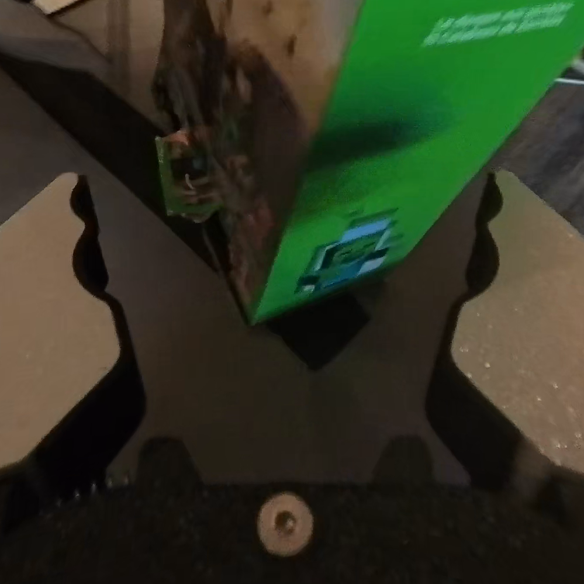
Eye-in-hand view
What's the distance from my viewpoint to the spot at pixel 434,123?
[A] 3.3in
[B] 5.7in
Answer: [B]
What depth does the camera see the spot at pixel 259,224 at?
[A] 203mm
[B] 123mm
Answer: [A]
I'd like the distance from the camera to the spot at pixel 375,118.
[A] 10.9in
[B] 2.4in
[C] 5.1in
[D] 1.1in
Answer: [C]
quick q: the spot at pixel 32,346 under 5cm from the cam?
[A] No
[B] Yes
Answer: [A]
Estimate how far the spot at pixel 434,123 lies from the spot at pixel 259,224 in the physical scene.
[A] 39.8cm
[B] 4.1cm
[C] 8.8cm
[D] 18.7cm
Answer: [C]
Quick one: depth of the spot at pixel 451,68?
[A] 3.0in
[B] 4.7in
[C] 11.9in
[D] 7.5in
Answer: [B]
